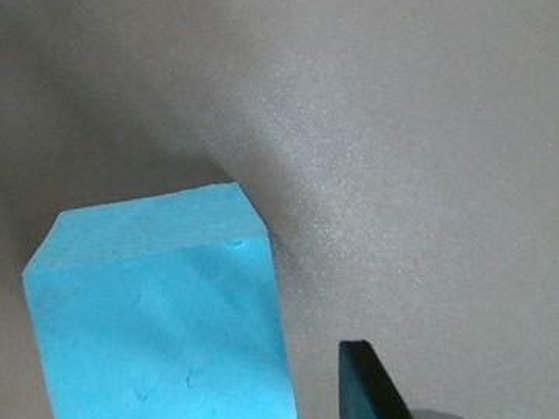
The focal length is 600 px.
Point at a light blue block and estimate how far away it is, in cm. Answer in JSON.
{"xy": [153, 298], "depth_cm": 14.2}
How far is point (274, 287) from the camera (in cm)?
14.2
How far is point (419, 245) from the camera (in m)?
0.205
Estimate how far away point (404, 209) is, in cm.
20.3
